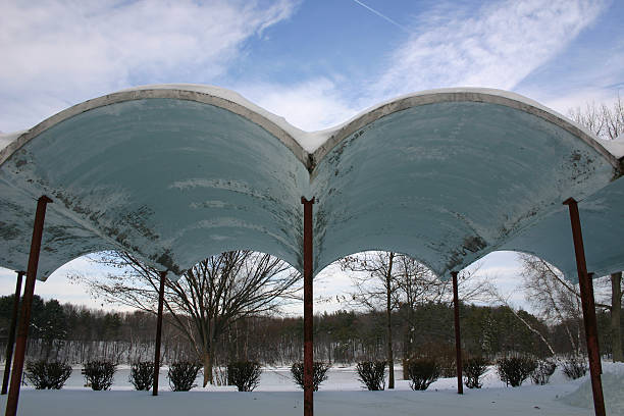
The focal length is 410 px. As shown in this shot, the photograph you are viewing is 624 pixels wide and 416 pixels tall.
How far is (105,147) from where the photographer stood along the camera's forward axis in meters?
5.27

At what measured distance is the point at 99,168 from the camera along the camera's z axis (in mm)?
5758

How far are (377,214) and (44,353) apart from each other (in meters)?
61.5

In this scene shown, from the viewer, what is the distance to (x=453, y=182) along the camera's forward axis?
21.4ft

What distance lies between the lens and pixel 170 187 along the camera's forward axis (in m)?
6.78

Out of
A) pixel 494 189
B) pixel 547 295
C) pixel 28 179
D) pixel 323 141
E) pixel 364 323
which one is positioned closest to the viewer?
pixel 323 141

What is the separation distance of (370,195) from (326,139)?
2431 millimetres

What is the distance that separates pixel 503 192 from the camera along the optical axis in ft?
21.1

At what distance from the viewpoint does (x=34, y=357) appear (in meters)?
50.8

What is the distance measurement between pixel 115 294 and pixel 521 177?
16.6 metres

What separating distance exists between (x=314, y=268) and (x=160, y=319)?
369 centimetres

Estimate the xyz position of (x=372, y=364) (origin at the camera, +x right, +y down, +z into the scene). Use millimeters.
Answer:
(1873, 4831, 12711)

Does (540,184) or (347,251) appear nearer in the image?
(540,184)

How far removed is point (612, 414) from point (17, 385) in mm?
8793

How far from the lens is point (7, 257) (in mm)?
9242

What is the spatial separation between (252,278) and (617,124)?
20.0m

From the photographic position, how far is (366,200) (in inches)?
274

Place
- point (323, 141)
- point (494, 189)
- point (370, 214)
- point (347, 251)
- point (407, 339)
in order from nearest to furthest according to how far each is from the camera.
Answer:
point (323, 141), point (494, 189), point (370, 214), point (347, 251), point (407, 339)

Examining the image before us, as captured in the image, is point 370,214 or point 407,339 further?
point 407,339

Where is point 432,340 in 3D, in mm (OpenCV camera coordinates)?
(7382, 8067, 25156)

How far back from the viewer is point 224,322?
17922 mm

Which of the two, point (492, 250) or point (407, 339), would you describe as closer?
point (492, 250)

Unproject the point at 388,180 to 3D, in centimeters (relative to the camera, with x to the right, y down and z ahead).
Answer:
(120, -42, 641)
